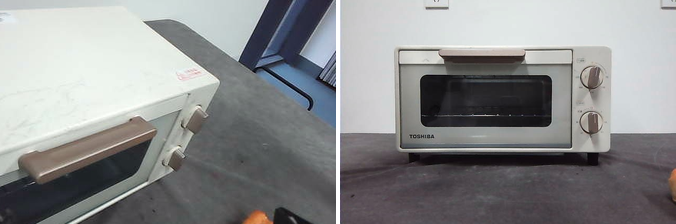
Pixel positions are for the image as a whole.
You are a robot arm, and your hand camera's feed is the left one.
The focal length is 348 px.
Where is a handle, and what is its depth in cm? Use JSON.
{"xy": [88, 149], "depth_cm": 30.2}
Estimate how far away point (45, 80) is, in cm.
33.4
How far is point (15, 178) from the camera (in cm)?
29.1
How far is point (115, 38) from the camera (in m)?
0.450
